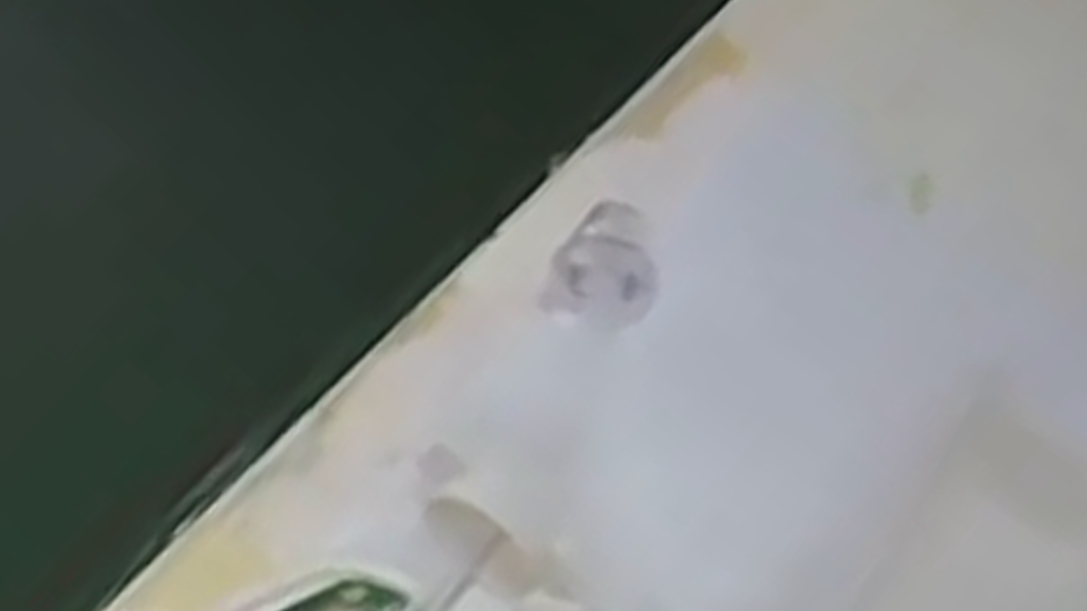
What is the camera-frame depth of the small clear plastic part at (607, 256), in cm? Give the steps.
Edge pixels: (605, 200), (605, 328)
Actual span parallel to the image plane ≈ 3.1 cm
Span in pixels = 328 - 200 = 128 px
Focal length ≈ 1780 px
Distance = focal length · actual span / span in pixels = 1780 · 3.1 / 128 = 43.1 cm
